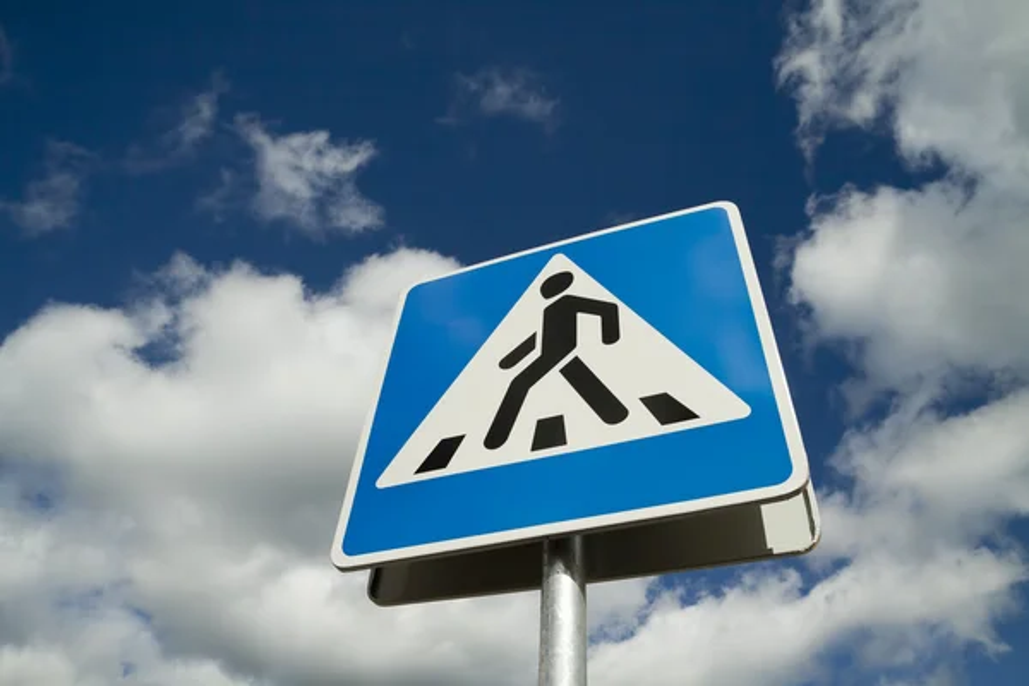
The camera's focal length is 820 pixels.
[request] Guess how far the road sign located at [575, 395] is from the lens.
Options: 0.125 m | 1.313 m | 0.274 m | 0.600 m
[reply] 1.313 m
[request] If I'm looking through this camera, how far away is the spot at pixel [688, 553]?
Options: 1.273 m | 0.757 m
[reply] 1.273 m
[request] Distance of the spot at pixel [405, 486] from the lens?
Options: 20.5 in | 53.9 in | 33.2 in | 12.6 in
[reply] 53.9 in
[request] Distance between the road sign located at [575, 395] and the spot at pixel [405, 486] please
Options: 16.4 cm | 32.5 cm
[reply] 32.5 cm
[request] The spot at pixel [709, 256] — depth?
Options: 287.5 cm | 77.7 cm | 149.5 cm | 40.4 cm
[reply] 149.5 cm
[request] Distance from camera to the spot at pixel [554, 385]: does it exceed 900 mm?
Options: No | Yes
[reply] Yes
